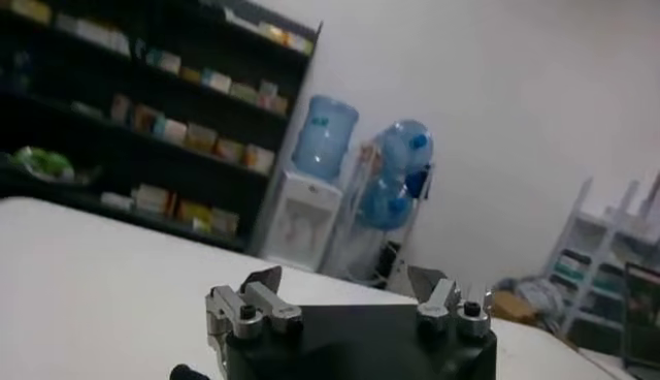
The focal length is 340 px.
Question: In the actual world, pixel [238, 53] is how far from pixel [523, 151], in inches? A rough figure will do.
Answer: approx 73 in

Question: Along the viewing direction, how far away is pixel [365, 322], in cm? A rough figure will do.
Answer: It's about 16 cm away.

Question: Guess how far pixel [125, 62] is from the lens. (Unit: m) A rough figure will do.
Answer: About 1.70 m.

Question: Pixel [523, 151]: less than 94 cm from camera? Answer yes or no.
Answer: No.

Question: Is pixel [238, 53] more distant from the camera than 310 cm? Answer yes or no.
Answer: No.

